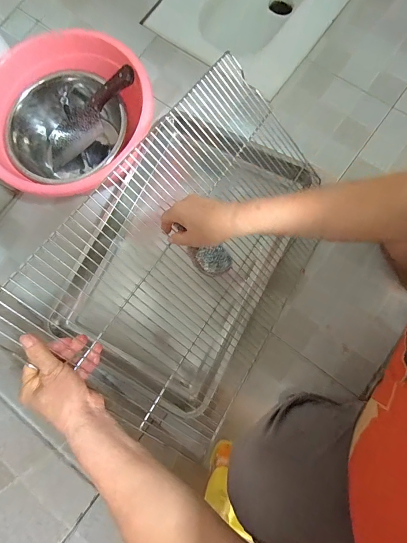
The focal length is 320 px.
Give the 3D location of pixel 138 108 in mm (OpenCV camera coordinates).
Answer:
(-140, -351, 686)

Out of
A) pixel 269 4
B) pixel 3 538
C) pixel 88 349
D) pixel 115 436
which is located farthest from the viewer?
pixel 269 4

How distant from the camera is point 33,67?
67.9cm

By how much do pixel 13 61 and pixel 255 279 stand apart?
0.688 metres

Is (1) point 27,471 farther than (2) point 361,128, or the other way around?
(2) point 361,128

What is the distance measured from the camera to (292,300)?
71.1cm

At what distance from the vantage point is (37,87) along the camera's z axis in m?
0.663

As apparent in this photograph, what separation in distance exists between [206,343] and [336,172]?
0.484 meters

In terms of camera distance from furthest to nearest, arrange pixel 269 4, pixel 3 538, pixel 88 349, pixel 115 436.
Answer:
pixel 269 4
pixel 88 349
pixel 115 436
pixel 3 538

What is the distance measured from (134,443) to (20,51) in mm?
771

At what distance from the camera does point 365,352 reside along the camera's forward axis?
0.670 metres

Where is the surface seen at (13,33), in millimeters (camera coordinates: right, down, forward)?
(-513, -643, 857)

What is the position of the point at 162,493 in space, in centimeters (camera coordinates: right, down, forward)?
(-4.0, 21.6, 31.9)

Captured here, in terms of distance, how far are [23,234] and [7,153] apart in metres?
0.181

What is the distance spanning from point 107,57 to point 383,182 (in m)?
0.657

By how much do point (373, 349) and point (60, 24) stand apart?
1174 millimetres

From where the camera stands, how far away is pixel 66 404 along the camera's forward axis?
0.346m

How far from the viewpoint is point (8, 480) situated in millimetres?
327

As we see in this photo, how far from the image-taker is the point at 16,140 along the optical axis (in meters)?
0.680

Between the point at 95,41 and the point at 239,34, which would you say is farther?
the point at 239,34

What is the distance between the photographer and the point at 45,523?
1.038 feet

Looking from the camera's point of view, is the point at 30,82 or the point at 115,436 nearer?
the point at 115,436

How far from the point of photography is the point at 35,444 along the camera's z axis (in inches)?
15.60
